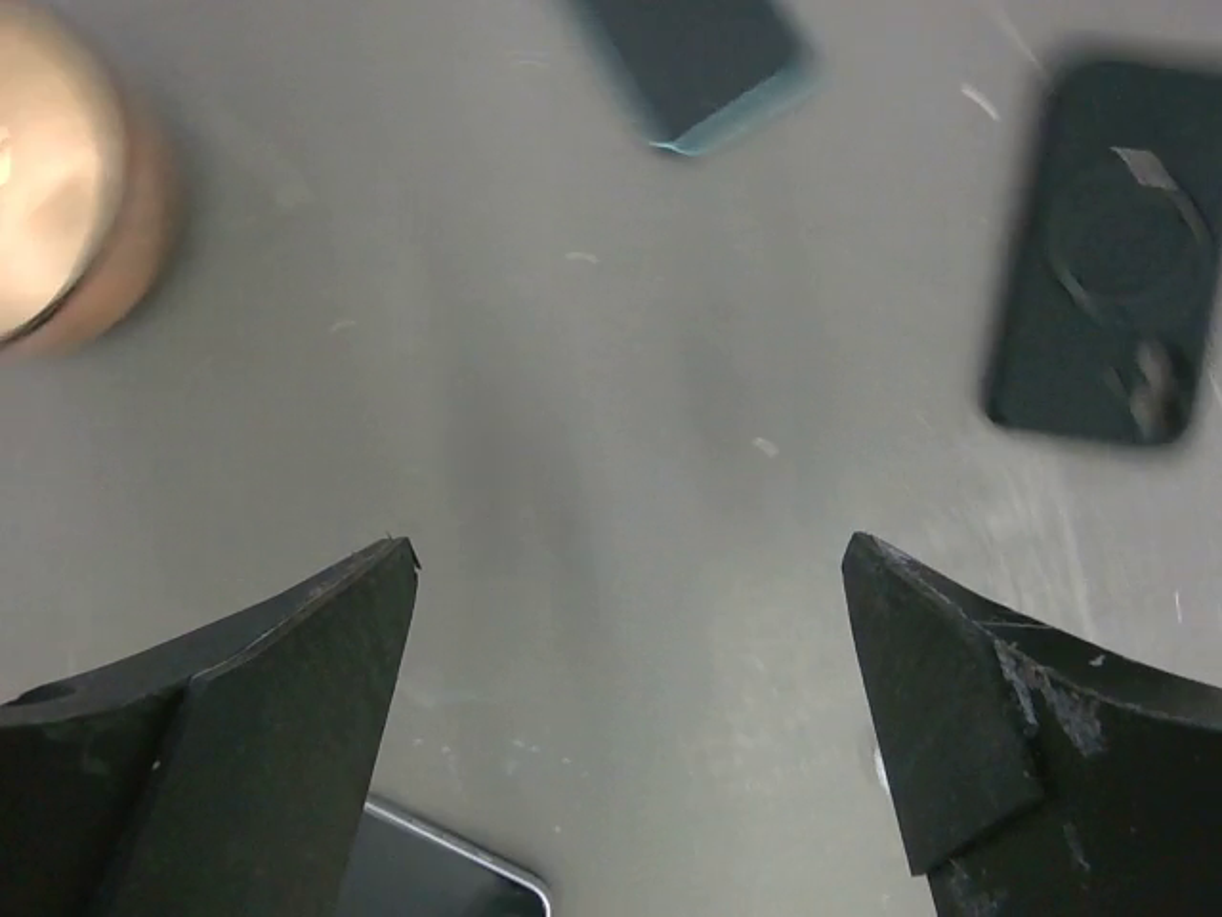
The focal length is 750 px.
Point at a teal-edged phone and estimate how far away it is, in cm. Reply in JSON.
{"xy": [697, 67], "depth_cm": 29.6}
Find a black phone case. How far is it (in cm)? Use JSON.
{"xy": [1108, 249], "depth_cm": 27.7}
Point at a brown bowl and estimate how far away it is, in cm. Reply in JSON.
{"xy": [58, 172], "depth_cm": 27.3}
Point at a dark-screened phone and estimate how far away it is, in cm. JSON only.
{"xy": [449, 875], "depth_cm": 30.5}
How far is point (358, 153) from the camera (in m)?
0.317
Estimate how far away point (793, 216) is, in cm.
29.8
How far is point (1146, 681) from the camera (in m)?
0.078
